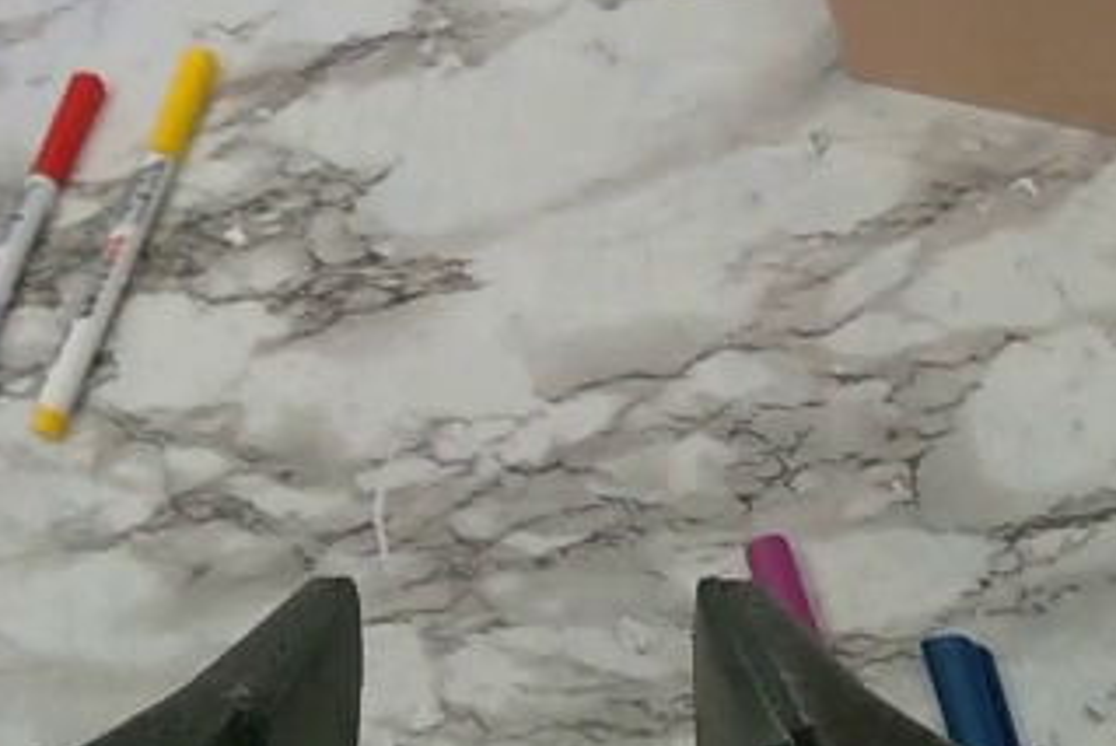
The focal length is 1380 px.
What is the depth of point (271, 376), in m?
0.407
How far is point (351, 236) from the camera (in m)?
0.419
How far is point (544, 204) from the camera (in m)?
0.400
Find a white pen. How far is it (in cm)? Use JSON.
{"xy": [201, 71], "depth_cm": 46.0}
